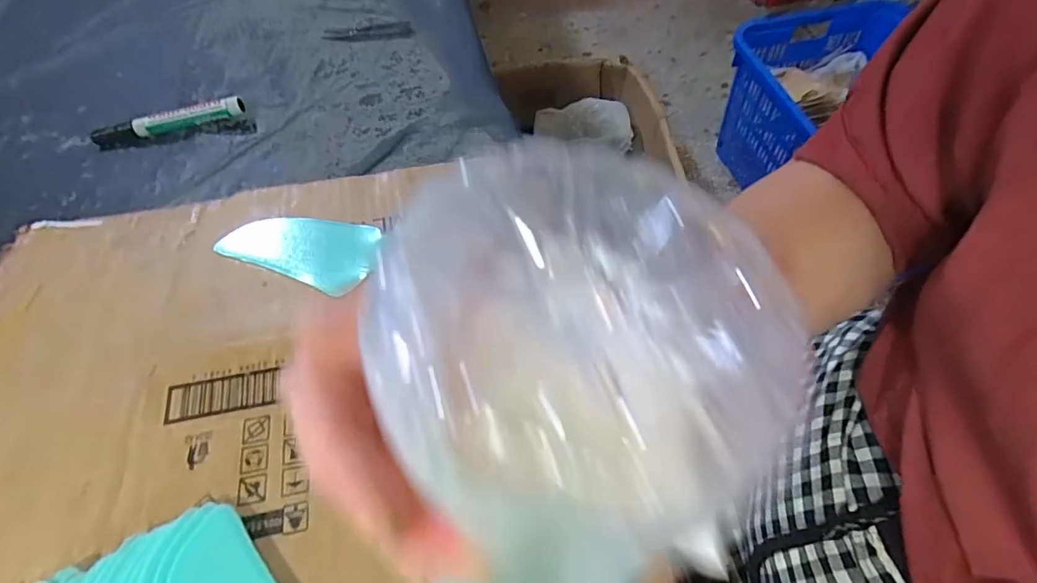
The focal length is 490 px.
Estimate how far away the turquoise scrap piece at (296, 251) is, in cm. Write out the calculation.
Edges: (214, 244), (374, 263)
Actual size ~ 11.9 cm
Apparent size = sqrt((374 - 214)**2 + (263 - 244)**2) = 161 px
Distance from the camera = focal length * actual size / apparent size = 490 * 11.9 / 161 = 36.2 cm
